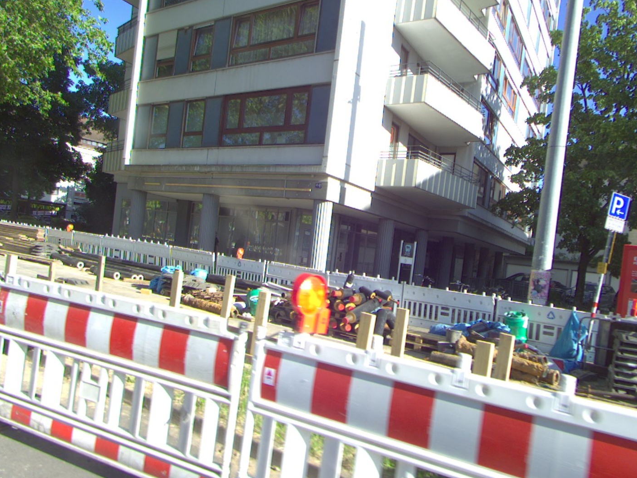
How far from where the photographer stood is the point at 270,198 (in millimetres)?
15760

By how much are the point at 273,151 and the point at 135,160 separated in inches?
295

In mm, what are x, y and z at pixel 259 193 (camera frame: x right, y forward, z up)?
(-1943, 15189, 1435)

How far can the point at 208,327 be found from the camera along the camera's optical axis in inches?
333

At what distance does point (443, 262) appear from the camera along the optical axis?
78.4 ft

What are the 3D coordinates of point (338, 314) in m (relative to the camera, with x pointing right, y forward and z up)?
(0.41, 9.23, -1.51)

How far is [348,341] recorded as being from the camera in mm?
8784

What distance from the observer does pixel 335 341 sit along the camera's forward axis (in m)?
8.67

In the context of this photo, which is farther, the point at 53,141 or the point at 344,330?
the point at 53,141

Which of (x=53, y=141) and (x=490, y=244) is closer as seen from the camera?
(x=490, y=244)

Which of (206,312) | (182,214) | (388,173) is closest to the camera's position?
(206,312)

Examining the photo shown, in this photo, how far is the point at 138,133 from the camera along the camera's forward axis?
763 inches

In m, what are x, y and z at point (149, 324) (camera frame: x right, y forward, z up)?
(-3.49, 9.37, -1.71)

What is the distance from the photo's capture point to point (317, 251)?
13.8 m

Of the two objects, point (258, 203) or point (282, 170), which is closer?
point (282, 170)

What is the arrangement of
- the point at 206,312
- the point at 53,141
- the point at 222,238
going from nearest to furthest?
1. the point at 206,312
2. the point at 222,238
3. the point at 53,141

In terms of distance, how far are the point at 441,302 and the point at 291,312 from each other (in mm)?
3421

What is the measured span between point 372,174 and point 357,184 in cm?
110

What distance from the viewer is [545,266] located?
416 inches

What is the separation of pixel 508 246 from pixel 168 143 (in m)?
21.1

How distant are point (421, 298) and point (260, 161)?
7.53 meters

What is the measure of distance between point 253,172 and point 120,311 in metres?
6.56

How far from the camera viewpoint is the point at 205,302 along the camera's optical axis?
10608mm
